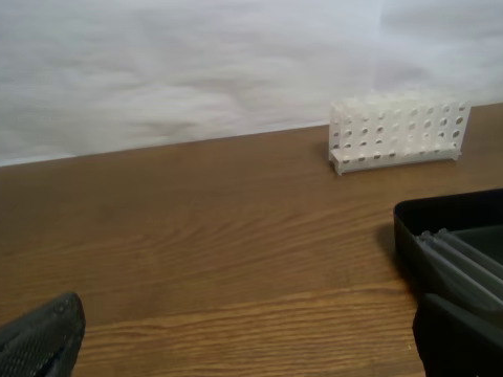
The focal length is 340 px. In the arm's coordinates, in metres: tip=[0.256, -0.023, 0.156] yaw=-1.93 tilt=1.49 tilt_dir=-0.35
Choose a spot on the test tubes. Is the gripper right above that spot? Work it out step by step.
Test tubes: pixel (463, 268)
Going straight down, the gripper lands: below the image
Gap right in the image ≈ 0.179 m
Gap up in the image ≈ 0.167 m
Image right, in the arm's axes = (cos(yaw), sin(yaw)) = (cos(-1.93), sin(-1.93)) = (-0.352, -0.936)
Image up, in the arm's axes = (-sin(yaw), cos(yaw)) = (0.936, -0.352)
Move = gap right · image right + gap up · image up = 0.179 · (-0.352, -0.936) + 0.167 · (0.936, -0.352) = (0.093, -0.226) m
Target = tip + move = (0.256, -0.023) + (0.093, -0.226) = (0.349, -0.249) m
Distance to move = √(0.093² + (-0.226)²) = 0.244 m
Lined up (within 0.02 m)? 0.244 ≥ 0.02, so no
